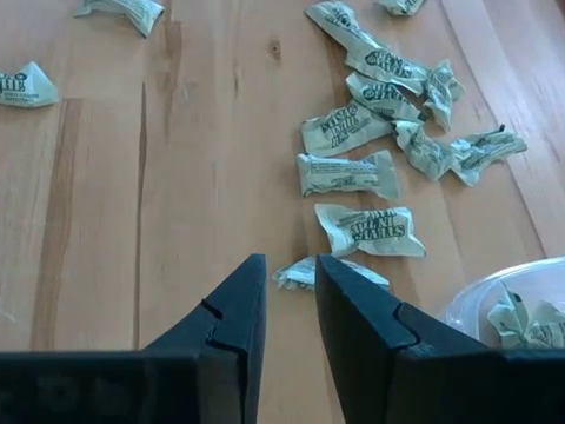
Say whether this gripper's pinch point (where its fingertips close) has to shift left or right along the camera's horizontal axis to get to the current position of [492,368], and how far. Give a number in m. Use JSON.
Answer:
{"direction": "right", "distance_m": 0.018}

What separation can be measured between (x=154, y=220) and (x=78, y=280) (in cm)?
4.5

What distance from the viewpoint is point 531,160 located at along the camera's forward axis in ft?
0.847

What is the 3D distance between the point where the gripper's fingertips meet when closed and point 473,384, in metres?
0.067

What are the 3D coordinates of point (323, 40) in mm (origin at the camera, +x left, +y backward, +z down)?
(-28, -264, -118)

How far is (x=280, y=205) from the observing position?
20.9cm

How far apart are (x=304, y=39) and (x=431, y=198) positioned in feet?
0.443

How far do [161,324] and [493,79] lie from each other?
0.908 ft

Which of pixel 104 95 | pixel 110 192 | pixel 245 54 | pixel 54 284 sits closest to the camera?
pixel 54 284

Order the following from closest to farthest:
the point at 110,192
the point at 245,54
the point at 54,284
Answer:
the point at 54,284
the point at 110,192
the point at 245,54

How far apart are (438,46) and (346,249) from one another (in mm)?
184

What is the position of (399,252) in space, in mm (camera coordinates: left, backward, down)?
(-61, -203, 21)

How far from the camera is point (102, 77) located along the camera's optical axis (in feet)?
0.717

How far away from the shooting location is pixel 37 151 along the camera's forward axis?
0.635 feet

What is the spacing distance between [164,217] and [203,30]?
134mm

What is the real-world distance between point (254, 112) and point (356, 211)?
8.5 centimetres

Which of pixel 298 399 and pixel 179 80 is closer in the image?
pixel 298 399

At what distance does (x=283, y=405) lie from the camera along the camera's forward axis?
6.73 inches

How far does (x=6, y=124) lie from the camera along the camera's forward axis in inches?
7.71

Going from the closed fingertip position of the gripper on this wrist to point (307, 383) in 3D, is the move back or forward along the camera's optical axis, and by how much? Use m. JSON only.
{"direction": "forward", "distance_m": 0.067}

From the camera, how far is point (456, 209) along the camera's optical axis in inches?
9.09

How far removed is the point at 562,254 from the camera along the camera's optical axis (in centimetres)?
23.4

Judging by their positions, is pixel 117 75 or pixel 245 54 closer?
pixel 117 75

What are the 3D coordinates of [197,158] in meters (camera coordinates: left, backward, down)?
(0.047, -0.210, -0.030)

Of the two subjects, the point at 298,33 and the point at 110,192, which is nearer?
the point at 110,192

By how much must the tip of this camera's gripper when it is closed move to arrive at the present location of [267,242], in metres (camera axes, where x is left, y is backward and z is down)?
(0.013, -0.090, -0.002)

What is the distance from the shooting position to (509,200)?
241 mm
